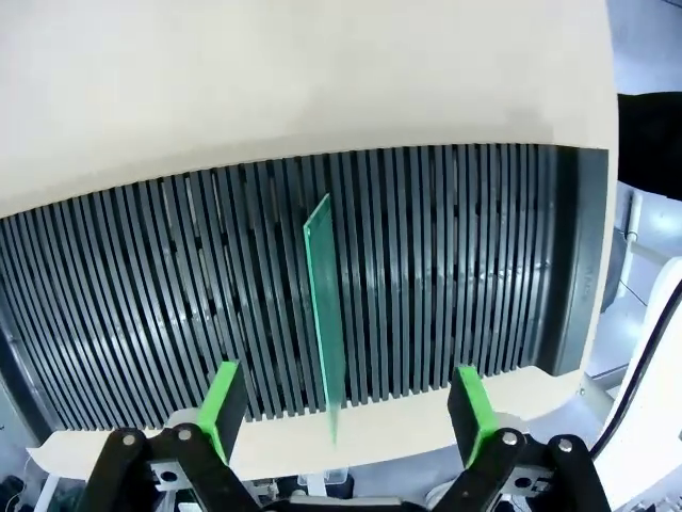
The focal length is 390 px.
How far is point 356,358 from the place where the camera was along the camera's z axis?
25.9cm

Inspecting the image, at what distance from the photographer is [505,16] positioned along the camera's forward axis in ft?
0.70

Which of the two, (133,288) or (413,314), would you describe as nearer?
(133,288)

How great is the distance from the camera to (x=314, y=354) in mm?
248

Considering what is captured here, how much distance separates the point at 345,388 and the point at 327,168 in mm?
154

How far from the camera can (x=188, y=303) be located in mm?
226

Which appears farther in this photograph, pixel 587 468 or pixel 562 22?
pixel 562 22

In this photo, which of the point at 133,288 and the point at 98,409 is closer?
the point at 133,288

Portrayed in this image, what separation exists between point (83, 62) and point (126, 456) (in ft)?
0.77

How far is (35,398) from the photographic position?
221 mm

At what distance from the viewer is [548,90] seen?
0.771ft

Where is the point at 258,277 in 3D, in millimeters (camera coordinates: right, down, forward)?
(-50, 7, 229)

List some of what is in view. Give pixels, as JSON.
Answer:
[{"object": "BCB", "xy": [325, 308]}]

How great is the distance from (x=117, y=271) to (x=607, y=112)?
390 millimetres

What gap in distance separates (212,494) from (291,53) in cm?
22.4

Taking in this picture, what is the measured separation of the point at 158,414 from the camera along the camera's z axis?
250 mm

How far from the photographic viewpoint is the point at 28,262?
196 mm

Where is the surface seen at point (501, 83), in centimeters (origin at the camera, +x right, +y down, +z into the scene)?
(11.3, -12.8, 22.9)
